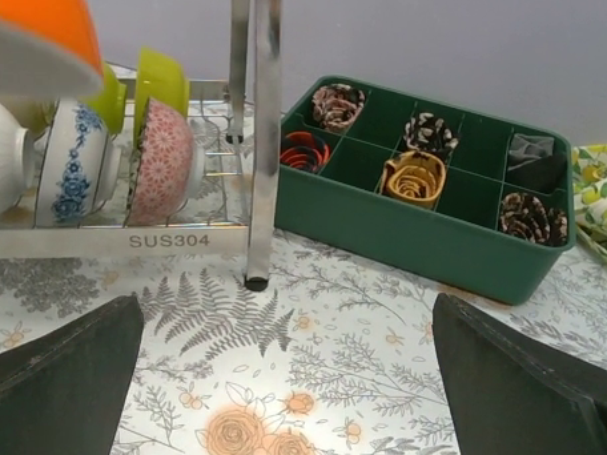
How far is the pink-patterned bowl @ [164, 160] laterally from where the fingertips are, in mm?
That's 102mm to the left.

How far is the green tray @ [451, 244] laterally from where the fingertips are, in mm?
That's 148mm to the right.

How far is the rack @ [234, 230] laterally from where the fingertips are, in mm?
That's 46mm to the left.

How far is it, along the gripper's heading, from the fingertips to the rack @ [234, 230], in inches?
Approximately 8.1in.

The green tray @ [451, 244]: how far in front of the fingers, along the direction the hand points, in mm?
Something like 225mm.

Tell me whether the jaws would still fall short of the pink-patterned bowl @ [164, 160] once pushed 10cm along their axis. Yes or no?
yes

